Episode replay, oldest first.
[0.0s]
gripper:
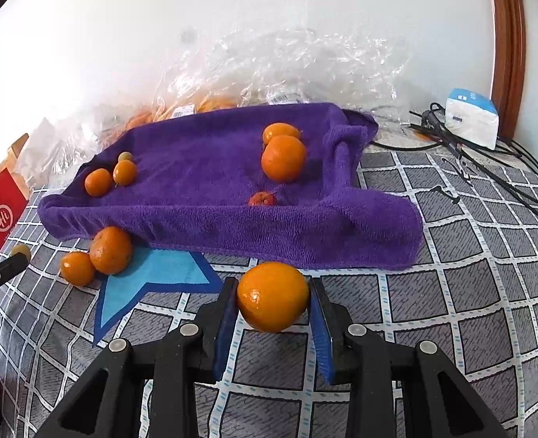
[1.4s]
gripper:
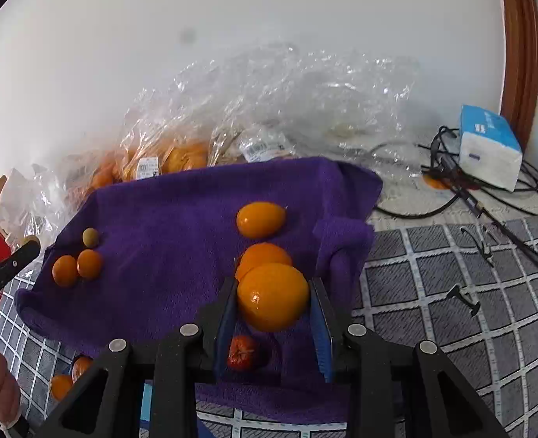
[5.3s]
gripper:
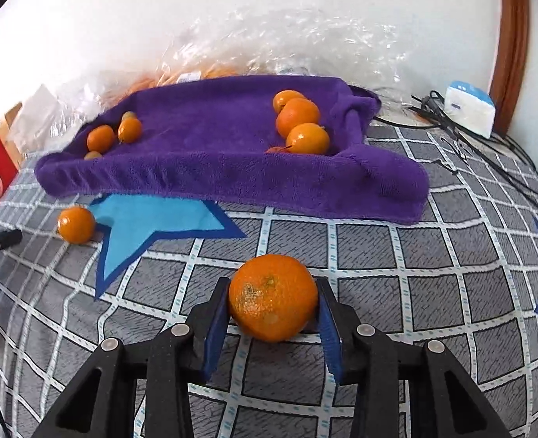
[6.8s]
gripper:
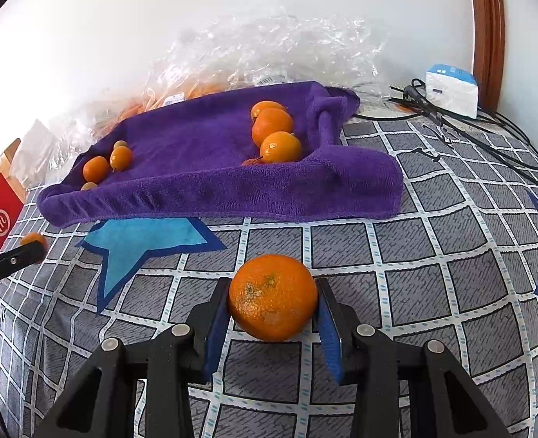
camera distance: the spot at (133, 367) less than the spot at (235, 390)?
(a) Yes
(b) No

(a)

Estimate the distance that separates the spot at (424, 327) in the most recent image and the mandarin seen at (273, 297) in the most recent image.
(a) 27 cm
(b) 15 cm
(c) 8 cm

(c)

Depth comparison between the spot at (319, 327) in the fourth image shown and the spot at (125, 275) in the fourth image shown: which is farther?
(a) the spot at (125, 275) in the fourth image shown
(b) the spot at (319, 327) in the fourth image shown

(a)

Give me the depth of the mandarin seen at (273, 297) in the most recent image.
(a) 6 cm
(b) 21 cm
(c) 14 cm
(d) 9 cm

(d)

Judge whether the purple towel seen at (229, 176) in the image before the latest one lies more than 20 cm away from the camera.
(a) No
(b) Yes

(a)

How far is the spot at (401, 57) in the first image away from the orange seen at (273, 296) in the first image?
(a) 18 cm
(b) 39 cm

(b)

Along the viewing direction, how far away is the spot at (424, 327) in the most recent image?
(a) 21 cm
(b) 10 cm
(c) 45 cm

(b)

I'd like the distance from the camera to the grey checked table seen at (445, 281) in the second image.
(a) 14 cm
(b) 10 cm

(a)

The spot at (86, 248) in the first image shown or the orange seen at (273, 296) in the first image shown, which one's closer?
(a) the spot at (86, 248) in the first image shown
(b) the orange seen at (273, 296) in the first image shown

(b)

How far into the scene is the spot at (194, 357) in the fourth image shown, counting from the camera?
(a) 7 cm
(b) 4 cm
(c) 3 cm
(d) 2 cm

(a)

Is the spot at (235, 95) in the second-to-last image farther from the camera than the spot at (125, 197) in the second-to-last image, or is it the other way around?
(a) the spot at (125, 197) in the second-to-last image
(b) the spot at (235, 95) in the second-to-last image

(b)

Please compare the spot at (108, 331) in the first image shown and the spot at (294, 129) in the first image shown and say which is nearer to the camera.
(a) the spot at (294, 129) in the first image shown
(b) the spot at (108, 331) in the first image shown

(b)

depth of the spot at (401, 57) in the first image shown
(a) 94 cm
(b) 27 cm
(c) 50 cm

(b)

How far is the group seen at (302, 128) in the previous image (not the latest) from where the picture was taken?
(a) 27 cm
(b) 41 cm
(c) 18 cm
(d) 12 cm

(c)

